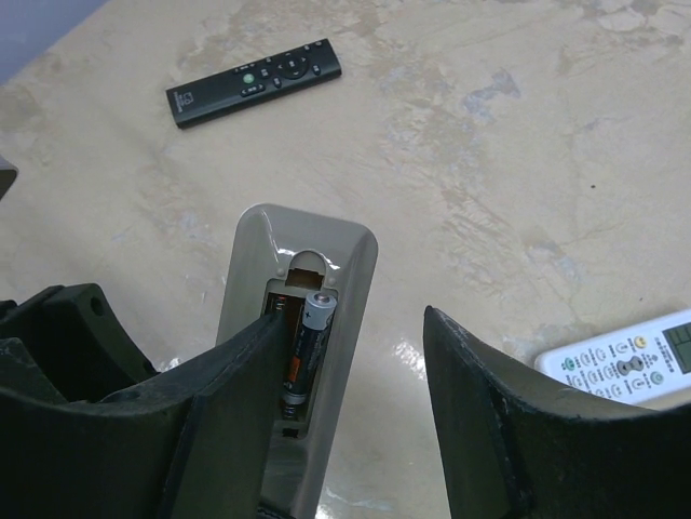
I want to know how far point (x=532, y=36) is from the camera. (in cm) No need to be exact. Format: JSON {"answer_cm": 39}
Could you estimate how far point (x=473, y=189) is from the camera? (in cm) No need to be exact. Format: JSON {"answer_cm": 35}
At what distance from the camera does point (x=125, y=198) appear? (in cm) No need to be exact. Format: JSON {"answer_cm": 35}
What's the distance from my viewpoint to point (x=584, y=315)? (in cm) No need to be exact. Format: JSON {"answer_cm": 32}
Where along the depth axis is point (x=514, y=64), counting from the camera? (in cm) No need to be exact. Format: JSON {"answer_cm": 38}
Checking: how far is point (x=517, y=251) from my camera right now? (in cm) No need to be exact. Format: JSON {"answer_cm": 33}
